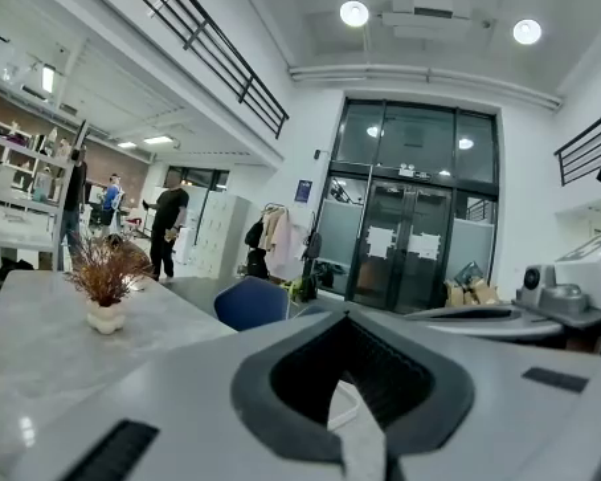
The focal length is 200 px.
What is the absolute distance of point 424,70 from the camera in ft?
8.182

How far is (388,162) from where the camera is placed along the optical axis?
3.486 m

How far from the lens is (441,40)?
1965 millimetres

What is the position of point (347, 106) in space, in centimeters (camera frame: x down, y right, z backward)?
(-309.7, 98.0, -391.6)

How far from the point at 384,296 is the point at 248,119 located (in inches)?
152.58

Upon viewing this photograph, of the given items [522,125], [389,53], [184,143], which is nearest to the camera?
[522,125]

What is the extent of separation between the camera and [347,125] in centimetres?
390.2

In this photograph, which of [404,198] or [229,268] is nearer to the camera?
[404,198]

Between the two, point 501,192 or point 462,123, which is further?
point 462,123

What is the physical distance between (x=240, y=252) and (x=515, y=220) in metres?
5.350

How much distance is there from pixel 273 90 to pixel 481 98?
172.39 inches

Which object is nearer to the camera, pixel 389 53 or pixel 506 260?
pixel 506 260

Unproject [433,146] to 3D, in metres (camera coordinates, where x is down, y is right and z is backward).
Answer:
(-1.862, 2.593, -3.110)

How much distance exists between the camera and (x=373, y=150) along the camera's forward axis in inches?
142.54

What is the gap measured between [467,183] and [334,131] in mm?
2878

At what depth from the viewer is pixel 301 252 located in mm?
3349

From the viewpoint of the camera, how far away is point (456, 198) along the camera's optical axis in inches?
114.42

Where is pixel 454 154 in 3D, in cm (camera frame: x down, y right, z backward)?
(-165.3, 294.8, -290.5)

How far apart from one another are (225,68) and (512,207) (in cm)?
534.7

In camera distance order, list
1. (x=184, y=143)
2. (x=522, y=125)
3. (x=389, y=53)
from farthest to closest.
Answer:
(x=184, y=143) → (x=389, y=53) → (x=522, y=125)

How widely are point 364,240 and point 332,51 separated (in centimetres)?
448.5

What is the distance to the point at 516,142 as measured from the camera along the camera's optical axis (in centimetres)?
207.9

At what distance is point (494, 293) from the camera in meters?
2.044
